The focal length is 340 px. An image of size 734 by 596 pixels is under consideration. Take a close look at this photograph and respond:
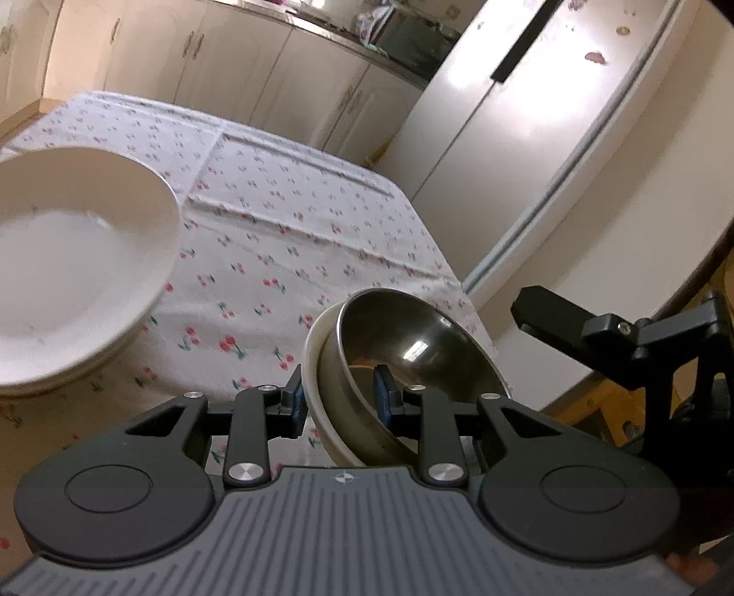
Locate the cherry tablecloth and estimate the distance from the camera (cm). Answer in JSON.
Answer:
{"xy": [283, 239], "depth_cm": 27.7}

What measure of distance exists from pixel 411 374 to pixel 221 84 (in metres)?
1.419

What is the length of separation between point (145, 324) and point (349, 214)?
0.258m

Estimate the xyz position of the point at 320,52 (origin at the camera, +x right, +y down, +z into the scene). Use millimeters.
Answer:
(-138, -990, 1112)

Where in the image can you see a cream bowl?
(322, 367)

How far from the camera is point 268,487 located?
0.061m

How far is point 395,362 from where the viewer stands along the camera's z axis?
0.185 metres

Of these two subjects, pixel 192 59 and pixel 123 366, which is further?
pixel 192 59

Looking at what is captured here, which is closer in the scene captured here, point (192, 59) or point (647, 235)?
point (647, 235)

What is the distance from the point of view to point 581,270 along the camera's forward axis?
400 mm

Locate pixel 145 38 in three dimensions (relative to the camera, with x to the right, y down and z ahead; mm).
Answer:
(-808, -1032, 875)

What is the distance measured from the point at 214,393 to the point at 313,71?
4.608ft

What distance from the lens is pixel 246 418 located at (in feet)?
0.283

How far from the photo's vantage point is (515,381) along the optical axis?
1.511 feet

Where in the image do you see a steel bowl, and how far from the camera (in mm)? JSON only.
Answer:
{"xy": [412, 340], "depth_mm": 187}

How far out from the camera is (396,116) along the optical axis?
4.462 ft

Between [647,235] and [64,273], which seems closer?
[64,273]

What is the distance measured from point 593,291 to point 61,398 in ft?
1.664

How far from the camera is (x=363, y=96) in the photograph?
4.193 feet

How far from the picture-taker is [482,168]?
2.345ft
